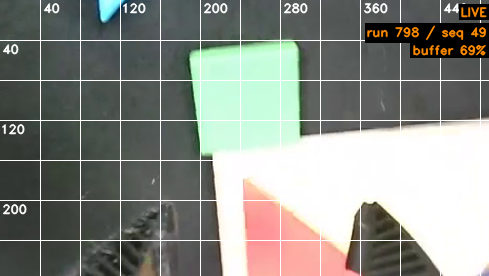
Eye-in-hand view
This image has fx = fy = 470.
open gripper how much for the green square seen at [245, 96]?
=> roughly 3.8 centimeters
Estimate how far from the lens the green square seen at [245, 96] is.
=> roughly 16.8 centimeters
